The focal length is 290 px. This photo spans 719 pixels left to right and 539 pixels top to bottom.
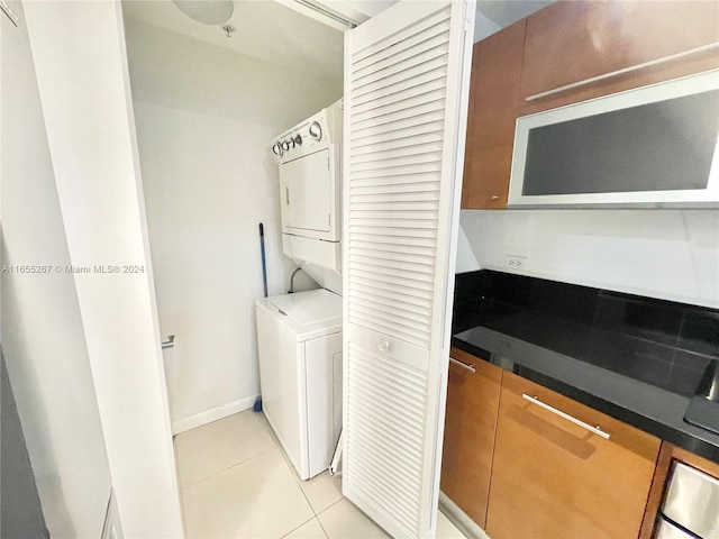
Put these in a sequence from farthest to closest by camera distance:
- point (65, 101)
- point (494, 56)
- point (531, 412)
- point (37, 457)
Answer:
point (494, 56) → point (531, 412) → point (65, 101) → point (37, 457)

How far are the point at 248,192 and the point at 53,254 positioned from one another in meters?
1.39

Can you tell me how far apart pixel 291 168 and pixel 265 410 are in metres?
1.76

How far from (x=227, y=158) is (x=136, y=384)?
4.92 ft

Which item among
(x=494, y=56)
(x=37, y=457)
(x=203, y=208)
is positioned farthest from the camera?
(x=203, y=208)

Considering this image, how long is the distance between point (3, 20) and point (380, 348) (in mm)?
1360

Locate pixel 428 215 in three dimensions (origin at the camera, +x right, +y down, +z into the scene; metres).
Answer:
(0.24, -0.19, 0.99)

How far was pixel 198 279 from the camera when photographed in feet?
6.48

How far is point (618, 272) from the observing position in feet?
4.44

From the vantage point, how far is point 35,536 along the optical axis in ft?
1.82

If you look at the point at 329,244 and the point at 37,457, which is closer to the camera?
the point at 37,457

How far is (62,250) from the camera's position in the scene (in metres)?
0.83

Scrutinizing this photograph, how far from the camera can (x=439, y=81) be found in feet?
2.94

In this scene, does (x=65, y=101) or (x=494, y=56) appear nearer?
(x=65, y=101)

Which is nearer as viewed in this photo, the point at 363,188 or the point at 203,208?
the point at 363,188

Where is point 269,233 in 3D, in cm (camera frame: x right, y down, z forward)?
(-69, -28, 220)

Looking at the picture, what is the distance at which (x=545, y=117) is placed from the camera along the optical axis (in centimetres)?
118

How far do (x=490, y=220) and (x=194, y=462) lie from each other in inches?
95.5

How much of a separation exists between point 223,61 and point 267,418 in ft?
8.13

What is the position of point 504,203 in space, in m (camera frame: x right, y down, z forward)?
(0.69, -0.31, 1.35)

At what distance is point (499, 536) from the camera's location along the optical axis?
1.25m

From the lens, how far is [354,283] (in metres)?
1.28

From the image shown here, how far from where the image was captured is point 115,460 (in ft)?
3.41
